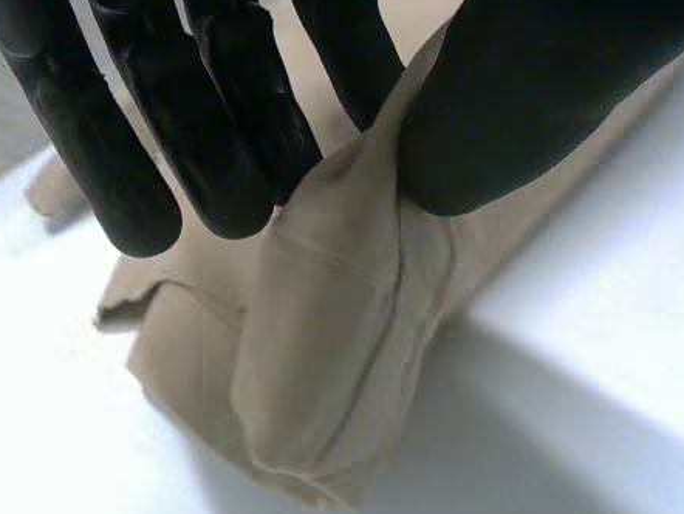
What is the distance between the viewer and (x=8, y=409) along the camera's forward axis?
26.5cm

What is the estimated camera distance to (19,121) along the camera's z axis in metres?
0.583

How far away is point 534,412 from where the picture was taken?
0.186 metres

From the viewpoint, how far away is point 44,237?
1.283 ft

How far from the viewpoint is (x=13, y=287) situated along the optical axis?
13.81 inches

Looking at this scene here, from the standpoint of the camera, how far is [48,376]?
271mm

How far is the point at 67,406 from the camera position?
25.4 centimetres
